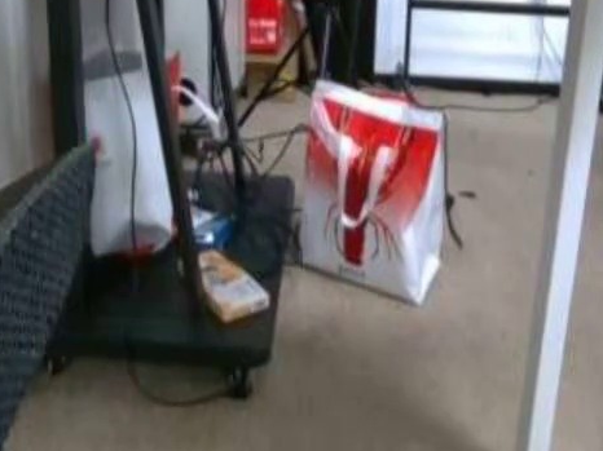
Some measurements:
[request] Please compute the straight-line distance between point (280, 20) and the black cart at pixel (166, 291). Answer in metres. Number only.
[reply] 1.62
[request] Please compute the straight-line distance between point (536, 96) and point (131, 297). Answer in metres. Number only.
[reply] 2.29
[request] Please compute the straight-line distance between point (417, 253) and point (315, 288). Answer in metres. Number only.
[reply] 0.23
